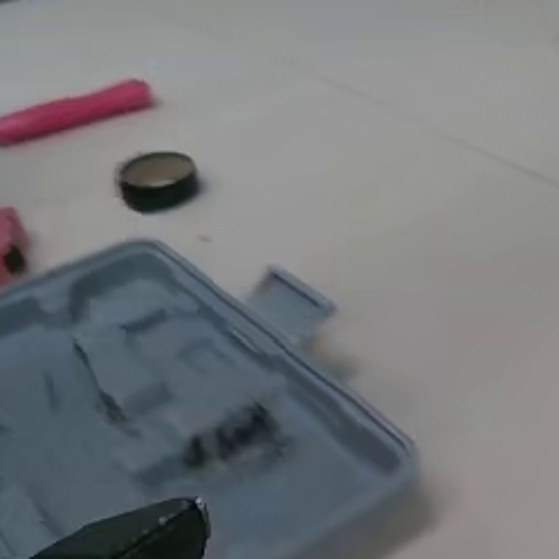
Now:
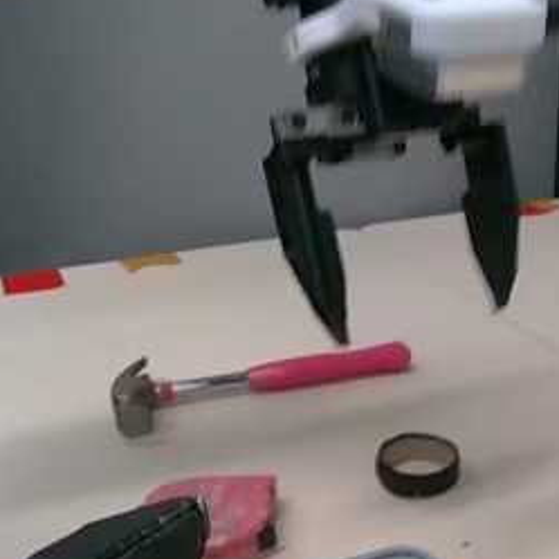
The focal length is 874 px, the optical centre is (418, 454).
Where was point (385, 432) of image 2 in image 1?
[123, 156]
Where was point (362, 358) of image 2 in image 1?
[100, 98]
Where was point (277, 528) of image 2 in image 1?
[24, 252]
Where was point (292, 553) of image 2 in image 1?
[39, 267]
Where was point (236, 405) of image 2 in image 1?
out of view
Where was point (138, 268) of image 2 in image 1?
out of view
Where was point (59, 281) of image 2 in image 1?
out of view
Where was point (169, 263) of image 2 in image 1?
out of view
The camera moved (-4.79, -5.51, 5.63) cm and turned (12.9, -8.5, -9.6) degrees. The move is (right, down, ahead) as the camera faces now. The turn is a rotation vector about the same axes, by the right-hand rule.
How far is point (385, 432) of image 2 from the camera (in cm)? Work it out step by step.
In image 1: (123, 156)
Lens distortion: small
Without the rotation = (123, 156) rotated by (-12.9, 8.5, 9.6) degrees = (306, 339)
Disparity in y = 339 - 432 = -93 px
Pixels from centre = 339 - 454 = -115 px
Depth = (focal length * move down - pixels from centre * move ahead) / disparity = (874 * (-5.51) - (-115) * 5.63) / (-93) = (-4815.74 - (-647.45)) / (-93) = -4168.29 / (-93) = 44.8 cm
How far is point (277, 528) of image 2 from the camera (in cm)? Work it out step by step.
In image 1: (24, 252)
Lens distortion: small
Without the rotation = (24, 252) rotated by (-12.9, 8.5, 9.6) degrees = (200, 410)
Disparity in y = 410 - 528 = -118 px
Pixels from centre = 410 - 454 = -44 px
Depth = (focal length * move down - pixels from centre * move ahead) / disparity = (874 * (-5.51) - (-44) * 5.63) / (-118) = (-4815.74 - (-247.72)) / (-118) = -4568.02 / (-118) = 38.7 cm
